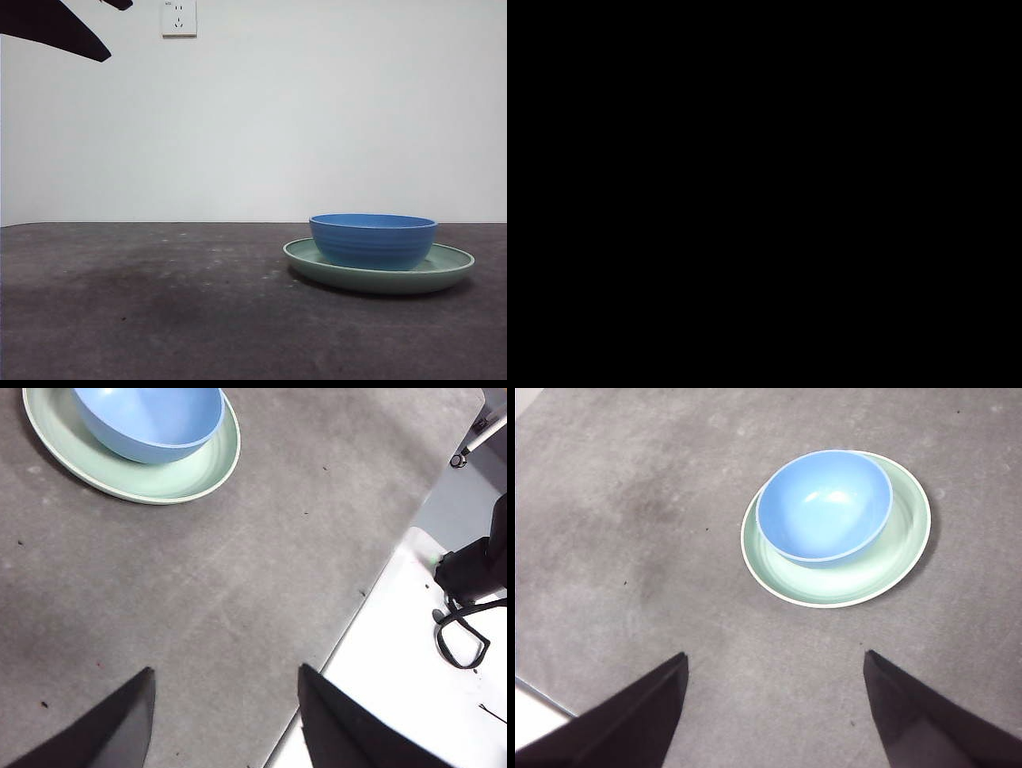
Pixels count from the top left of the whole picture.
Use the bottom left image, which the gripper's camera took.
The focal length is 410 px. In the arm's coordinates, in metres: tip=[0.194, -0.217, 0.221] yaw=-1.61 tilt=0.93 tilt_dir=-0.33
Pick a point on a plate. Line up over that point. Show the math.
Plate: at (198, 474)
Going straight down, the gripper lands at: (129, 756)
Offset right in the picture ≈ 0.037 m
Offset up in the picture ≈ 0.258 m
Picture right, in the arm's axes = (cos(yaw), sin(yaw)) = (cos(-1.61), sin(-1.61)) = (-0.039, -0.999)
Picture up, in the arm's axes = (-sin(yaw), cos(yaw)) = (0.999, -0.039)
Move = offset right · picture right + offset up · picture up = 0.037 · (-0.039, -0.999) + 0.258 · (0.999, -0.039) = (0.256, -0.047) m
New position = tip + move = (0.194, -0.217) + (0.256, -0.047) = (0.450, -0.264) m
Distance to move = √(0.256² + (-0.047)²) = 0.260 m
Already lined up (within 0.02 m)? 0.260 ≥ 0.02, so no
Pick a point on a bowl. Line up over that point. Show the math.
Bowl: at (149, 406)
Going straight down, the gripper lands at: (129, 756)
Offset right in the picture ≈ -0.019 m, ignoring height (the point only appears right of the landing spot because of the viewpoint)
Offset up in the picture ≈ 0.324 m
Picture right, in the arm's axes = (cos(yaw), sin(yaw)) = (cos(-1.61), sin(-1.61)) = (-0.039, -0.999)
Picture up, in the arm's axes = (-sin(yaw), cos(yaw)) = (0.999, -0.039)
Move = offset right · picture right + offset up · picture up = -0.019 · (-0.039, -0.999) + 0.324 · (0.999, -0.039) = (0.324, 0.006) m
New position = tip + move = (0.194, -0.217) + (0.324, 0.006) = (0.518, -0.211) m
Distance to move = √(0.324² + 0.006²) = 0.324 m
Already lined up (within 0.02 m)? 0.324 ≥ 0.02, so no
